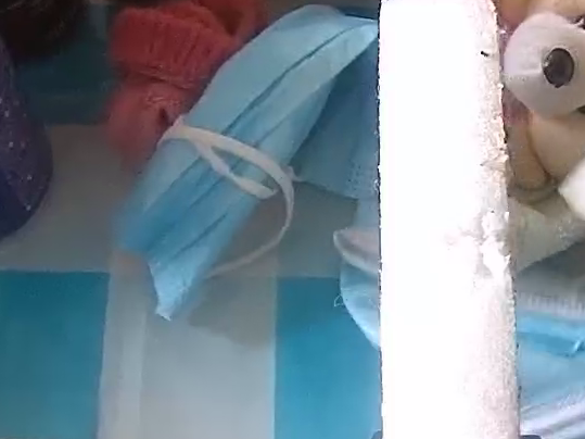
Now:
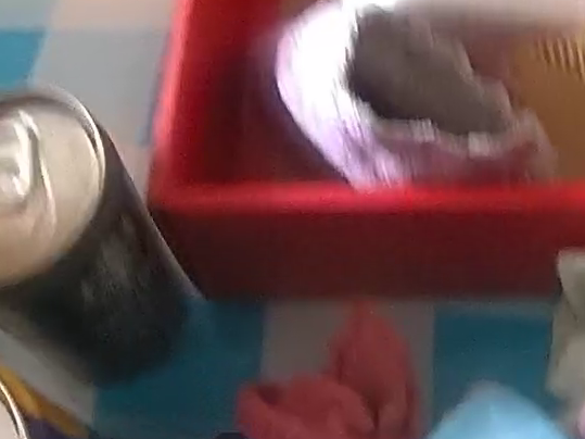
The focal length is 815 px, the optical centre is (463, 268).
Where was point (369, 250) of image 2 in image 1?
out of view
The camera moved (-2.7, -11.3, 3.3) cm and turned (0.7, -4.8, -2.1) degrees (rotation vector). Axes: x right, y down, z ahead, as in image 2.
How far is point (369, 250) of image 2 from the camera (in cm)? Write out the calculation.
In image 1: out of view, so can't triangulate
Depth ~ 22.4 cm
